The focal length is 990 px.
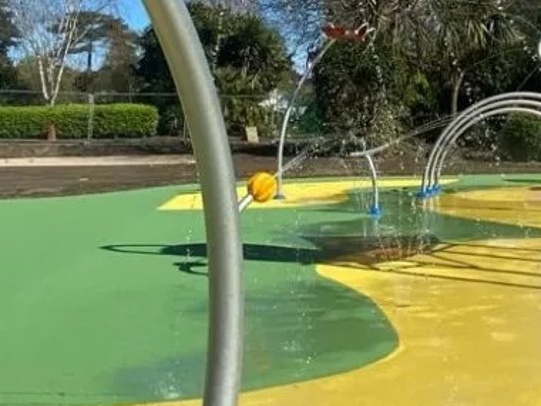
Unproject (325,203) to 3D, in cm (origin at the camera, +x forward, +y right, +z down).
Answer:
(1647, 92, 0)

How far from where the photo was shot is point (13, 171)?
26.1m

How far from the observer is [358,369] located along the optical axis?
5.88 metres

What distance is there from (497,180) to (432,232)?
854 centimetres

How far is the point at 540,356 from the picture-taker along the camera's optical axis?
588 cm

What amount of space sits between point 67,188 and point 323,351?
14.8 metres

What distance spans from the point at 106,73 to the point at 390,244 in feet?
150

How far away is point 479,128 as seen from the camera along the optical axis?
86.2 ft

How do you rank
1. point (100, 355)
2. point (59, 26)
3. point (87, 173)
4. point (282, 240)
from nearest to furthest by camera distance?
point (100, 355) < point (282, 240) < point (87, 173) < point (59, 26)

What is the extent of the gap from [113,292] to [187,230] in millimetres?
4500

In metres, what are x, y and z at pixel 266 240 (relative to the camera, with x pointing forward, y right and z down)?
(11.87, -0.02, 0.43)

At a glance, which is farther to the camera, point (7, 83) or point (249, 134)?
point (7, 83)

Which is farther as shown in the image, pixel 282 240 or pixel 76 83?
pixel 76 83

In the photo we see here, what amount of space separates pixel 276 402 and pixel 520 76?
2333cm

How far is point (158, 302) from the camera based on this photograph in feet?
27.0

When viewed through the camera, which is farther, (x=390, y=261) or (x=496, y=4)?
(x=496, y=4)

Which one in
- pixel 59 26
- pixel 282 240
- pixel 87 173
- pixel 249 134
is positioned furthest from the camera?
pixel 59 26

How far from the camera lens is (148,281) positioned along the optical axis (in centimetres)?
928

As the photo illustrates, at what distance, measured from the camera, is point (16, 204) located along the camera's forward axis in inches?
691

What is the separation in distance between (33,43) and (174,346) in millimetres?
45717

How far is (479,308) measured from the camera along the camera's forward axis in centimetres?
743

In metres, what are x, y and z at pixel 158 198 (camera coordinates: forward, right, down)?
(18.14, -1.93, -0.08)

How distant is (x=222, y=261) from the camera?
2705 millimetres
